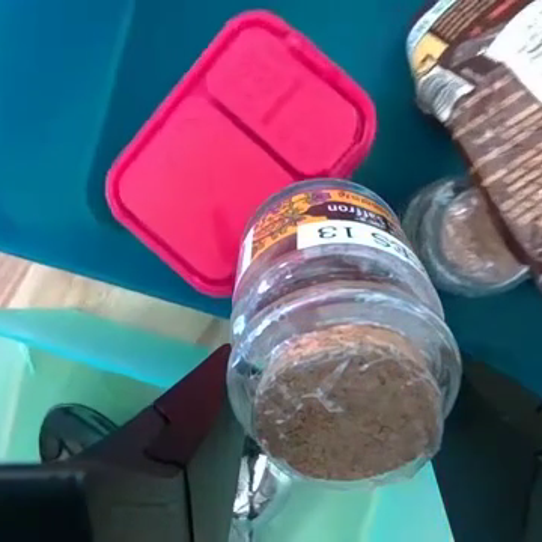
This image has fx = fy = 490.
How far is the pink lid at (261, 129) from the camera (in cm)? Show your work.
True span ≈ 6.4 cm
Edges: (154, 251), (325, 57)
Apparent span = √((325 - 154)² + (251 - 57)²) = 259 px
Depth = focal length × true span / apparent span = 490 × 6.4 / 259 = 12.1 cm
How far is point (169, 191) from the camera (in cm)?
12.2
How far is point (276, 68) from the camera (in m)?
0.117
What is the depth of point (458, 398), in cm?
8.1
